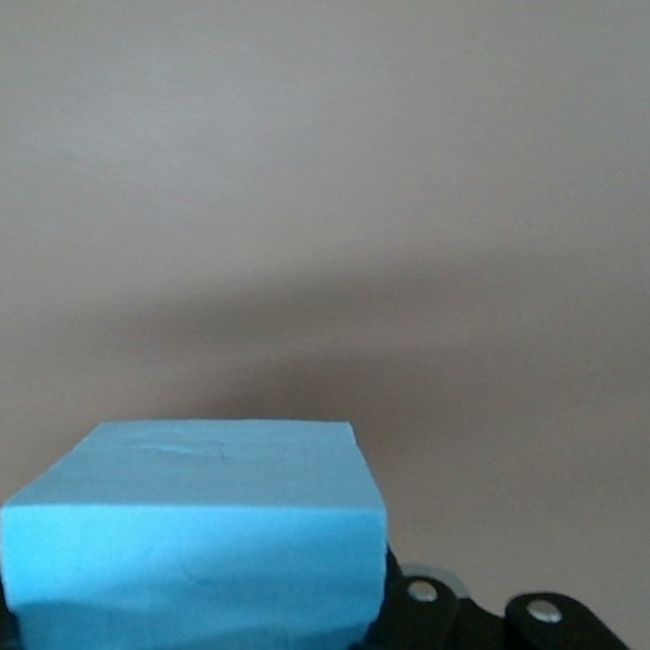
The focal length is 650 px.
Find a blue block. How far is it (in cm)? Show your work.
Location: (179, 547)
Edge pixels: (0, 547), (385, 547)
Apparent size = 385 - 0 = 385 px
Physical size ≈ 6.6 cm
Distance = focal length * physical size / apparent size = 650 * 6.6 / 385 = 11.1 cm
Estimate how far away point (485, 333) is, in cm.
35.0
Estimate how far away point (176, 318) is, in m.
0.342
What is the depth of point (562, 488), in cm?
36.3
